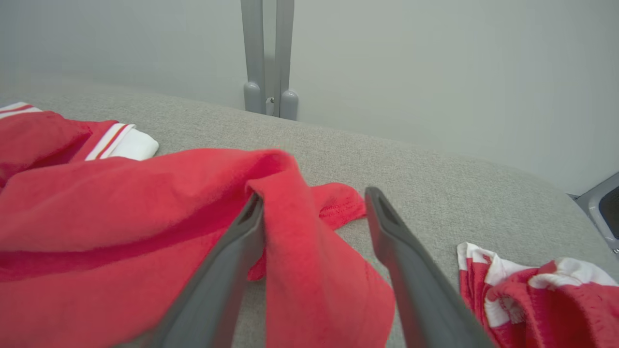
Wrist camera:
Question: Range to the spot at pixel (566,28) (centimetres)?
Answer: 38.1 centimetres.

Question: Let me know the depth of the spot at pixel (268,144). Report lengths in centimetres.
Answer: 25.1 centimetres.

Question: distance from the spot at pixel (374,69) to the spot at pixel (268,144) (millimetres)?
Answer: 338 millimetres.

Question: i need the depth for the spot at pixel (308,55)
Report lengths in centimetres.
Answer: 47.5 centimetres.

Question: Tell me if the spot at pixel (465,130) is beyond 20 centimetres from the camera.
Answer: Yes.

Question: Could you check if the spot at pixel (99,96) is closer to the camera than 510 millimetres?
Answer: Yes.

